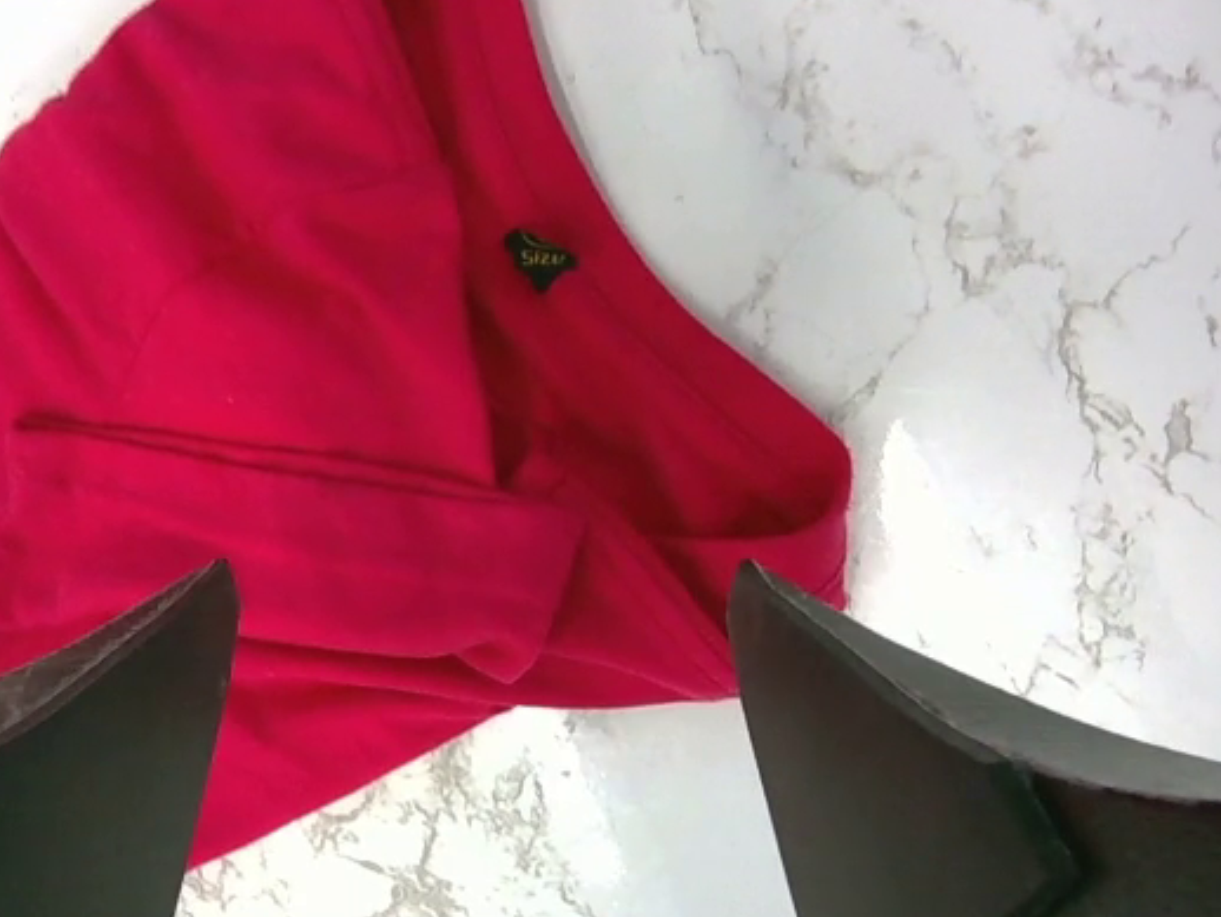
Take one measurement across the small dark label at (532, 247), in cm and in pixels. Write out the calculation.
Actual span ≈ 1.5 cm
Opposite edges: (517, 229), (557, 275)
Span in pixels = √((557 − 517)² + (275 − 229)²) = 61 px
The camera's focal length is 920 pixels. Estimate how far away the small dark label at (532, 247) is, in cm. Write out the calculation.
Distance from the camera = focal length × actual span / span in pixels = 920 × 1.5 / 61 = 22.6 cm
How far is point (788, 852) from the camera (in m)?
0.121
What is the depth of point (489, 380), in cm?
22.9
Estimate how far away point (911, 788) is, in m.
0.085
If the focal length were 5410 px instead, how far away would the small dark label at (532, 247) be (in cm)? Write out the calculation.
Distance from the camera = focal length × actual span / span in pixels = 5410 × 1.5 / 61 = 133.0 cm
